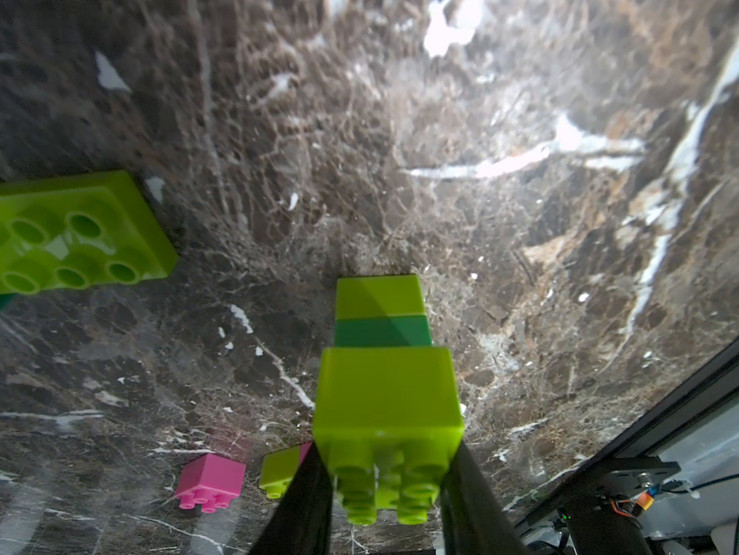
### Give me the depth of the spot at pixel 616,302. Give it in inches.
Approximately 5.4 in.

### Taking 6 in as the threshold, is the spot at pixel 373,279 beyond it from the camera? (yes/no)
No.

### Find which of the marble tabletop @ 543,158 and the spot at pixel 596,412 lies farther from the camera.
That's the spot at pixel 596,412.

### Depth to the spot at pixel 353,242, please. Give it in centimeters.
Approximately 11.0 cm.

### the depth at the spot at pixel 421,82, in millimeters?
The spot at pixel 421,82 sits about 78 mm away.

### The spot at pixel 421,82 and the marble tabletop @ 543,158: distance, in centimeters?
Straight line: 4.4 cm.

